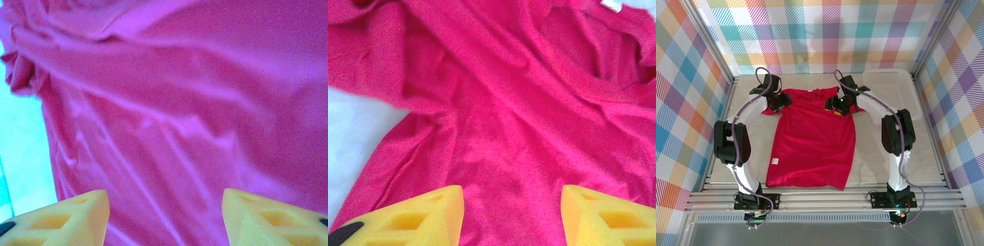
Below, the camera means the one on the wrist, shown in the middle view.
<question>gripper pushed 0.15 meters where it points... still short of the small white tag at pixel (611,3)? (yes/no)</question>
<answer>yes</answer>
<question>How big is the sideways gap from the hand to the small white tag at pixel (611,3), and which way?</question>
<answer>right: 10.9 centimeters</answer>
